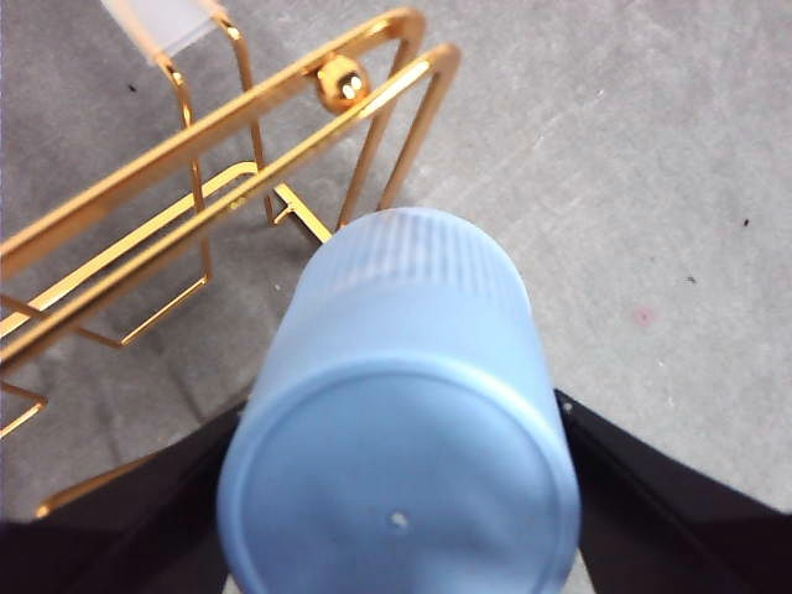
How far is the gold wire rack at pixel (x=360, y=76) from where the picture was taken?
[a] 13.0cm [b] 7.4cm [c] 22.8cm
[a]

